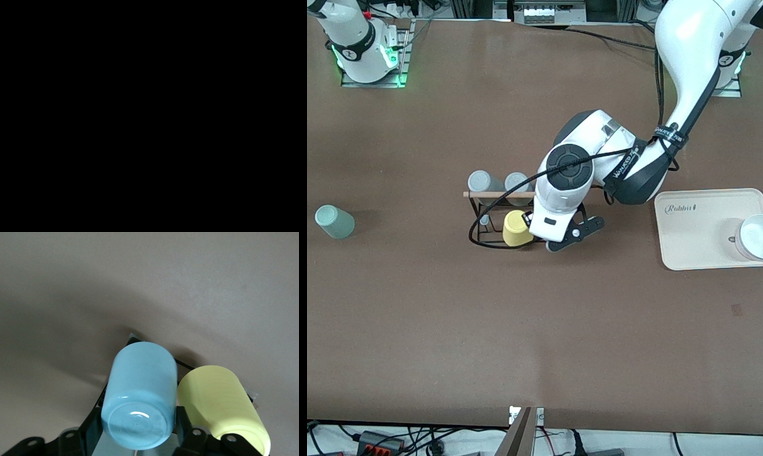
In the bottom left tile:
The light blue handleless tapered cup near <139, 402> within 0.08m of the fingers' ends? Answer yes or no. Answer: yes
